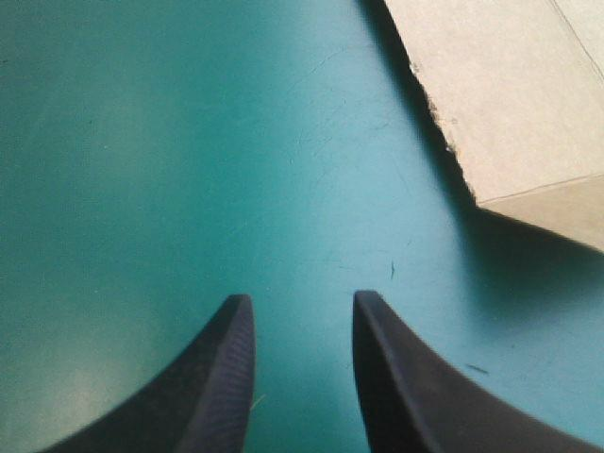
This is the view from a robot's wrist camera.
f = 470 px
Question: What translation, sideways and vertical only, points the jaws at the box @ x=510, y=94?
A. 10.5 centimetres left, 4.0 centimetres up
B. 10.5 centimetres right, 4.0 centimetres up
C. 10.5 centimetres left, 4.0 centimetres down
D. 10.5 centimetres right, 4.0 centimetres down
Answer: B

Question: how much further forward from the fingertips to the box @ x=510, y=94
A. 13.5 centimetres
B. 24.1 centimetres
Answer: A

